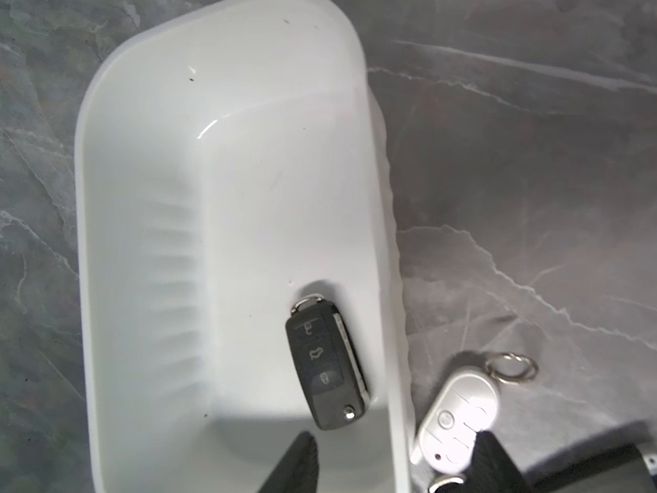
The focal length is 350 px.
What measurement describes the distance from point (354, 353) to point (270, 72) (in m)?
0.160

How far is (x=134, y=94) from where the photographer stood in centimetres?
21.6

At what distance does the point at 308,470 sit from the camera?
88mm

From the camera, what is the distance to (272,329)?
0.223 metres

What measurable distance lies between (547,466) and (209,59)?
0.887 ft

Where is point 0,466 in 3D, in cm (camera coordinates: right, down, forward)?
(-26.2, 16.7, 32.9)

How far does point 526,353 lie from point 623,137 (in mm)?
111

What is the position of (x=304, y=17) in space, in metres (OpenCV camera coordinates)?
(-0.010, -0.097, 0.164)

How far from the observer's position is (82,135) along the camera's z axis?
0.205 meters

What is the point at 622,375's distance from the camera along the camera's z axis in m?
0.150

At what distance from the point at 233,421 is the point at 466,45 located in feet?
0.831

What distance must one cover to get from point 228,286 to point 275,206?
0.192 ft

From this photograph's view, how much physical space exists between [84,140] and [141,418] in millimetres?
140

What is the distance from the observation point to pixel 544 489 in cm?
15.7

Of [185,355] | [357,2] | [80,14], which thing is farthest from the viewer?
[80,14]

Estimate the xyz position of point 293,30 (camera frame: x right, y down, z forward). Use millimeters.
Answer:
(-15, -98, 176)

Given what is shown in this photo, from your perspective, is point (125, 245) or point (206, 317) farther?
point (206, 317)

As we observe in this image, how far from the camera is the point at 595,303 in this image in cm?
15.6

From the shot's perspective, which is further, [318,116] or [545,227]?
[318,116]

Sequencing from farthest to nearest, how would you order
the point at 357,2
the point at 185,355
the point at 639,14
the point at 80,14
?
the point at 80,14, the point at 185,355, the point at 357,2, the point at 639,14

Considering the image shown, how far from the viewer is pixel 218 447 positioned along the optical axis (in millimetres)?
234

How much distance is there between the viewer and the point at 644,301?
147mm

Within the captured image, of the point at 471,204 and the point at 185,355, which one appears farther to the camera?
the point at 185,355
